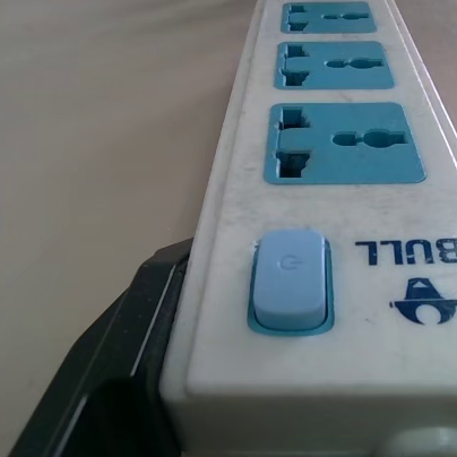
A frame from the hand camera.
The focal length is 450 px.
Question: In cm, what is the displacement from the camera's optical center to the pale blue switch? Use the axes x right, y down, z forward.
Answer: (-0.1, 0.7, 6.8)

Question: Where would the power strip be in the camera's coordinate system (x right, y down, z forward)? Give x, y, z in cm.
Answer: (0.9, 1.6, 6.3)

